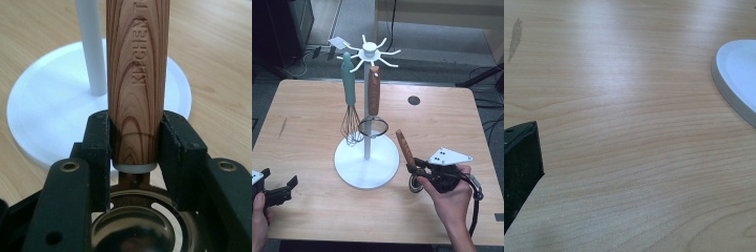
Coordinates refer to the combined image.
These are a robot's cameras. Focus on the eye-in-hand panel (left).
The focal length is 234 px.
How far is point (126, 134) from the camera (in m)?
0.095
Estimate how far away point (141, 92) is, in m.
0.091
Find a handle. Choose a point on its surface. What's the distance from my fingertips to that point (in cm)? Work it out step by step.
Where the fingertips would meet: pixel (138, 136), depth ≈ 11.2 cm
Handle: pixel (137, 75), depth ≈ 9.0 cm
Ahead = object depth − fingertip depth = 9.0 − 11.2 = -2.2 cm
Right of the fingertips ≈ -0.2 cm
Down from the fingertips ≈ -2.5 cm
Distance = √(ahead² + right² + down²) = √((-2.2)² + (-0.2)² + (-2.5)²) = 3.3 cm
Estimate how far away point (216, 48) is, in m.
0.329
